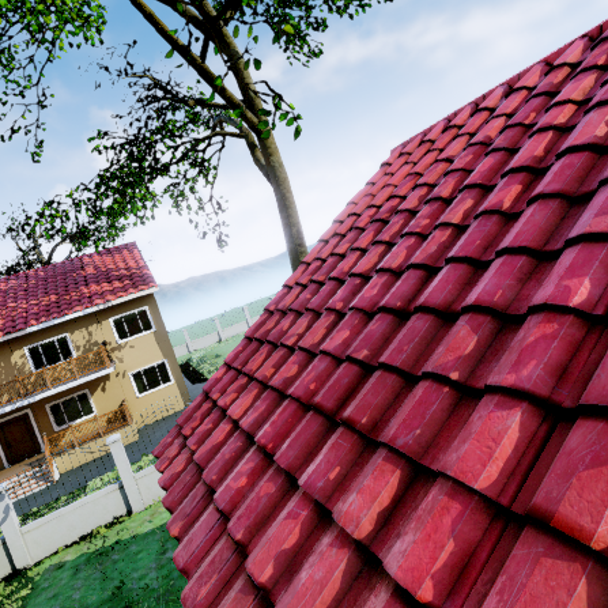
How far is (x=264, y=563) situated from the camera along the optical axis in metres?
2.62

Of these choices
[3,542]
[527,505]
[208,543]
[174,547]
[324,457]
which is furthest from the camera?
[3,542]

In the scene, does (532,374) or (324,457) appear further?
(324,457)

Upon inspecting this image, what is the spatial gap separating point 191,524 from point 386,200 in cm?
434

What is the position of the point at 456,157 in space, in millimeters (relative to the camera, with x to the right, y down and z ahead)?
(1783, -1734, 5064)

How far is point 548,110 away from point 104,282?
919 inches

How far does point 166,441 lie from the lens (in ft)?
19.6

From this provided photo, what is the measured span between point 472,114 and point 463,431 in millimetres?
4833

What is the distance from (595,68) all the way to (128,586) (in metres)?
12.1

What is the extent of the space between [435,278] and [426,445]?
144 centimetres

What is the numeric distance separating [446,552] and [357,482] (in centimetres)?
73

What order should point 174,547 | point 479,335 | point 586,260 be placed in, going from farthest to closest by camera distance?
point 174,547 → point 479,335 → point 586,260

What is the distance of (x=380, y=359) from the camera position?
10.4 feet

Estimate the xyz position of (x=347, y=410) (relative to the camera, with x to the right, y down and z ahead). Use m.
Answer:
(0.30, 0.72, 3.05)

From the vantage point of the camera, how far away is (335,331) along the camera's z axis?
13.5 feet

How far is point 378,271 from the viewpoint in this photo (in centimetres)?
433

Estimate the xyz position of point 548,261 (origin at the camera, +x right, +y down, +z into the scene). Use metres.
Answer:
(1.48, -0.26, 2.66)

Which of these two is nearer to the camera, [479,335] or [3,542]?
[479,335]

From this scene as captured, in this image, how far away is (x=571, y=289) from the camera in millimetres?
2218

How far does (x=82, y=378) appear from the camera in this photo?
1922 cm

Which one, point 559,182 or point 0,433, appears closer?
point 559,182

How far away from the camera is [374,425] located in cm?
283

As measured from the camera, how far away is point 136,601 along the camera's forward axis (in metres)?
9.27
